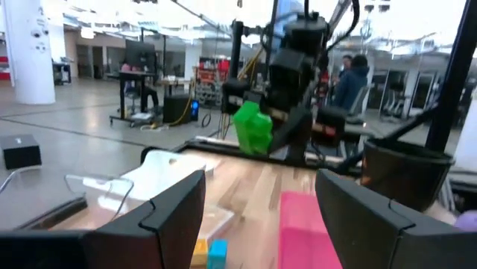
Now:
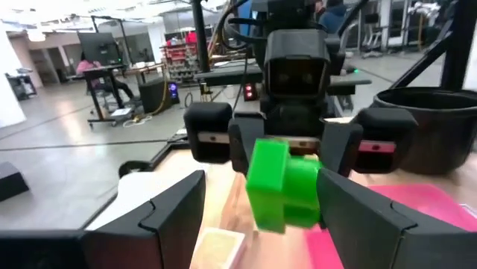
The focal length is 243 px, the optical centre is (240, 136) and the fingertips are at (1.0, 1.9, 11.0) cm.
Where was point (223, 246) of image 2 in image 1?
[214, 216]
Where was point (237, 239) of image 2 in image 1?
[227, 215]
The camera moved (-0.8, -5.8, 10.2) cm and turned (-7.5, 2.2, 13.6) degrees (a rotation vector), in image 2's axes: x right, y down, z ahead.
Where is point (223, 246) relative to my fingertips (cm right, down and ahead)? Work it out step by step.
Same point in image 1: (214, 216)
Lens distortion: small
Corrected for the turn = (214, 216) rotated by (7.5, -2.2, -13.6) degrees = (221, 187)
Disparity in y = 187 - 246 = -59 px
Pixels from centre = 187 - 136 = 51 px
Depth = (focal length * move down - pixels from centre * move ahead) / disparity = (243 * (-5.8) - 51 * 10.2) / (-59) = (-1409.4 - 520.2) / (-59) = -1929.6 / (-59) = 32.7 cm
Right of the camera = (x - centre x) * depth / focal length = (223 - 240) * 32.7 / 243 = -2.3 cm
Down from the camera = (y - centre y) * depth / focal length = (246 - 136) * 32.7 / 243 = 14.8 cm
Offset = (right, down, depth) - fingertips = (-2.3, 14.8, 32.7) - (1.0, 1.9, 11.0) = (-3.3, 12.9, 21.7) cm
Between the fingers? no
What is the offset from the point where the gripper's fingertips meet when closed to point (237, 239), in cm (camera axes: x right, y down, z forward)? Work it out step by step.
Same point in image 1: (227, 215)
Lens distortion: small
Corrected for the turn = (227, 215) rotated by (7.5, -2.2, -13.6) degrees = (233, 183)
Disparity in y = 183 - 239 = -56 px
Pixels from centre = 183 - 136 = 47 px
Depth = (focal length * move down - pixels from centre * move ahead) / disparity = (243 * (-5.8) - 47 * 10.2) / (-56) = (-1409.4 - 479.4) / (-56) = -1888.8 / (-56) = 33.7 cm
Right of the camera = (x - centre x) * depth / focal length = (237 - 240) * 33.7 / 243 = -0.4 cm
Down from the camera = (y - centre y) * depth / focal length = (239 - 136) * 33.7 / 243 = 14.3 cm
Offset = (right, down, depth) - fingertips = (-0.4, 14.3, 33.7) - (1.0, 1.9, 11.0) = (-1.4, 12.4, 22.7) cm
Between the fingers? no
